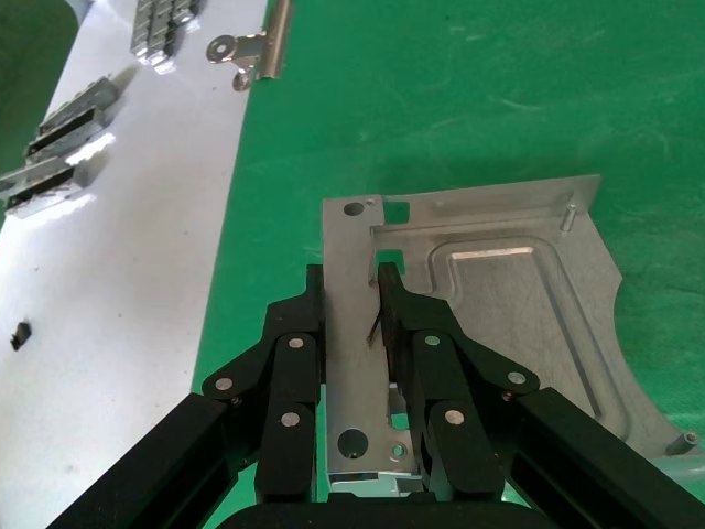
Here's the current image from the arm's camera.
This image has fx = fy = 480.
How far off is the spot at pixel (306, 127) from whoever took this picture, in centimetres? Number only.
30.2

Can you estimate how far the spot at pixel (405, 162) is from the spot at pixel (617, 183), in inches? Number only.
3.9

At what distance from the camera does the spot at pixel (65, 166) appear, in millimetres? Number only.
569

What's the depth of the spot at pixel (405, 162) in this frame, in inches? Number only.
10.3

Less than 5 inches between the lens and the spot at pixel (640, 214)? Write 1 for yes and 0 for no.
0

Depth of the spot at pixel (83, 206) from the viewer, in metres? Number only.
0.552

